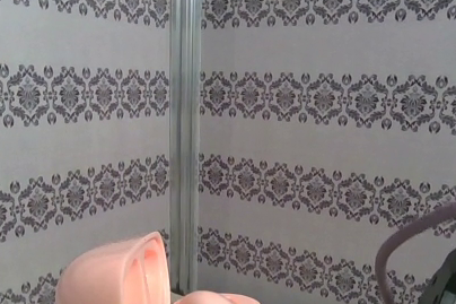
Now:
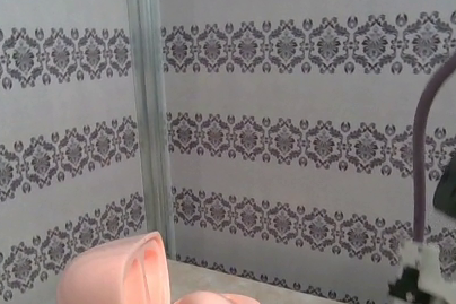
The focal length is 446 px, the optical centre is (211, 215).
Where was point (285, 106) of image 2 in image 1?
[318, 156]
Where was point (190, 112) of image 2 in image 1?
[222, 155]
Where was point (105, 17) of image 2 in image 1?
[148, 59]
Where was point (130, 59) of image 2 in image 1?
[168, 100]
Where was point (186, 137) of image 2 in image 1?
[217, 178]
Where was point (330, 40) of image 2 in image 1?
[368, 95]
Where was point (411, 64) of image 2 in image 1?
[449, 125]
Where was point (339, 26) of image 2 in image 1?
[378, 83]
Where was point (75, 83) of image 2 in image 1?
[114, 120]
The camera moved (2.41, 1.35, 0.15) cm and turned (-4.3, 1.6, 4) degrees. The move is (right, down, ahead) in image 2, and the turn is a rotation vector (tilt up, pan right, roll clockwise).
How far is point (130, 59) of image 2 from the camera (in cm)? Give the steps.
Match in image 1: (168, 100)
Lens distortion: small
With the camera's turn undone = (168, 100) rotated by (4.3, -1.6, -4) degrees = (145, 67)
Shift in x = 145 - 130 = 15 px
Pixels from centre = 145 - 211 = -66 px
Depth = (focal length · move right - pixels from centre · move ahead) / shift = (446 · 2.41 - (-66) · 0.15) / 15 = (1074.86 - (-9.9)) / 15 = 1084.76 / 15 = 72.3 cm
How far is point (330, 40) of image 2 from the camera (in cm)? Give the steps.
Match in image 1: (368, 95)
Lens distortion: small
With the camera's turn undone = (368, 95) rotated by (4.3, -1.6, -4) degrees = (348, 49)
Shift in x = 348 - 330 = 18 px
Pixels from centre = 348 - 211 = 137 px
Depth = (focal length · move right - pixels from centre · move ahead) / shift = (446 · 2.41 - 137 · 0.15) / 18 = (1074.86 - 20.55) / 18 = 1054.31 / 18 = 58.6 cm
